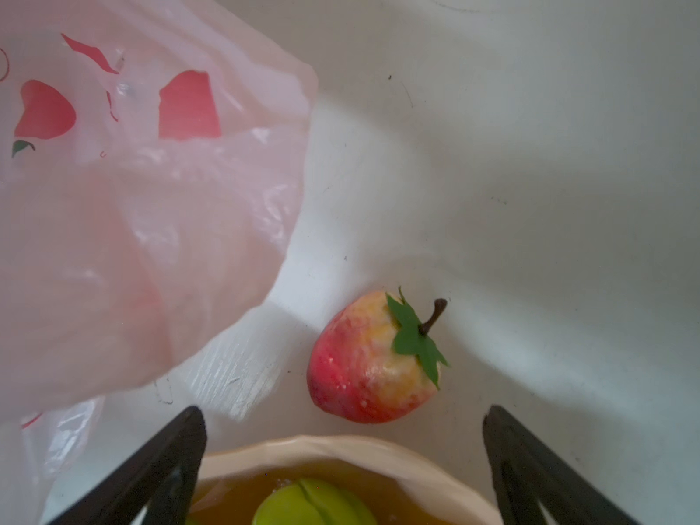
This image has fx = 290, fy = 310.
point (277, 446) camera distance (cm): 13.1
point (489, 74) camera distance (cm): 17.1
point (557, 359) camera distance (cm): 16.1
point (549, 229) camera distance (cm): 16.3
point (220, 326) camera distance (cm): 19.5
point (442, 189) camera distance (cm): 17.3
